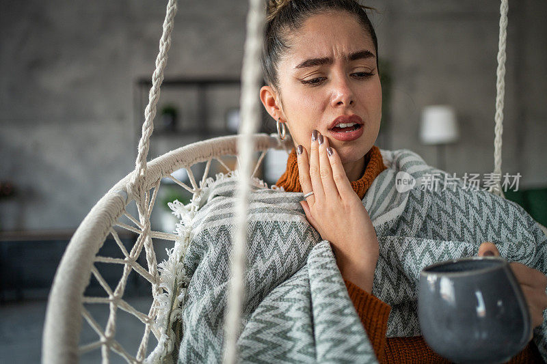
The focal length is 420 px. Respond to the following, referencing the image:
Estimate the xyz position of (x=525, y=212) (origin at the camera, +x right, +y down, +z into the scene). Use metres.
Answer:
(0.52, 0.06, 0.87)

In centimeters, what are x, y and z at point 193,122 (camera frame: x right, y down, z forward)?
(-78, -58, 404)

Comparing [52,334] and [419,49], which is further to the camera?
[419,49]

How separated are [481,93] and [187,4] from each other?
3.05 meters

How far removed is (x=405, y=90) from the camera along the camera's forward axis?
166 inches

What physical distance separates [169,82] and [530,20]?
365 centimetres

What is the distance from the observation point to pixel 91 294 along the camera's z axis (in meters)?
3.39

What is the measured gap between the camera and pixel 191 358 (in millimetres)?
606

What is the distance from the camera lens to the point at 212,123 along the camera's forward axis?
13.4 feet

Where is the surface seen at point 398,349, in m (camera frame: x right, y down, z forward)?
(0.22, 0.29, 0.72)

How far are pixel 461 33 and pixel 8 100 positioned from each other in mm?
4436

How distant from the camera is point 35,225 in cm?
397

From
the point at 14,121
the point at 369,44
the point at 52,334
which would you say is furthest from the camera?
the point at 14,121

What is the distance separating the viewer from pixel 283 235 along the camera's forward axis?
725 mm

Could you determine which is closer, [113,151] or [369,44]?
[369,44]

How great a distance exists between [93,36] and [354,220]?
4.00 m

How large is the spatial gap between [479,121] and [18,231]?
4616mm

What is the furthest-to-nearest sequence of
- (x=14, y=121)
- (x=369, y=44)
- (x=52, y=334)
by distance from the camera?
(x=14, y=121) → (x=369, y=44) → (x=52, y=334)

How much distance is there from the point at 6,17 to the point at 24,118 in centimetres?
95

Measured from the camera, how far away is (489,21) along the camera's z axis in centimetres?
413

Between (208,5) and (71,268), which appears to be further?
(208,5)

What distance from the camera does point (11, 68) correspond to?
12.8ft

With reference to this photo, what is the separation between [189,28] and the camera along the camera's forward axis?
405 cm
